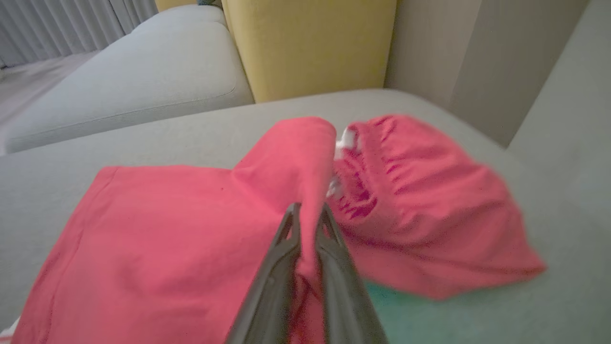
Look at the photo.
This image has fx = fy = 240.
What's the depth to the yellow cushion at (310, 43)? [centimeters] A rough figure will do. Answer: 44 centimeters.
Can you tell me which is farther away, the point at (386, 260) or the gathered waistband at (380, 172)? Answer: The gathered waistband at (380, 172).
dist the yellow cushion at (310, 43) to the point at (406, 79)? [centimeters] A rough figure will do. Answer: 22 centimeters.
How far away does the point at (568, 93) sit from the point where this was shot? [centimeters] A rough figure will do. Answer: 37 centimeters.
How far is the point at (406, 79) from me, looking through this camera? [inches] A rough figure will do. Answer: 20 inches.
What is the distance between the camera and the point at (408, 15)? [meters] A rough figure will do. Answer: 0.45 meters.
